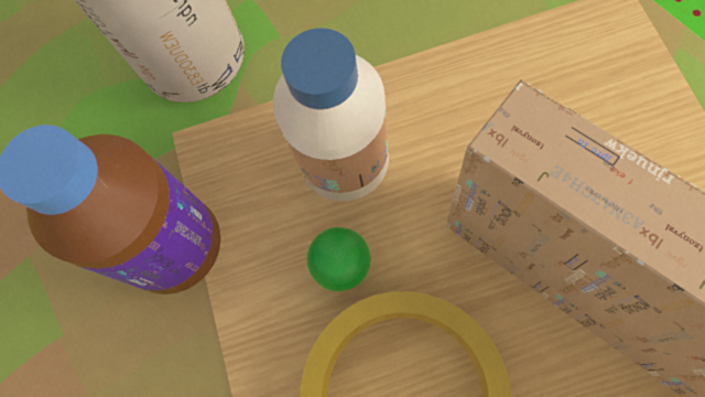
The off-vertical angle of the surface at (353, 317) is 90 degrees.
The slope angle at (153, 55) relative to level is 90 degrees.
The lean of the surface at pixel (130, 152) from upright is 33 degrees.
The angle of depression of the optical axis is 71 degrees.
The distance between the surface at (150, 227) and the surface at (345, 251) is 3.5 in.
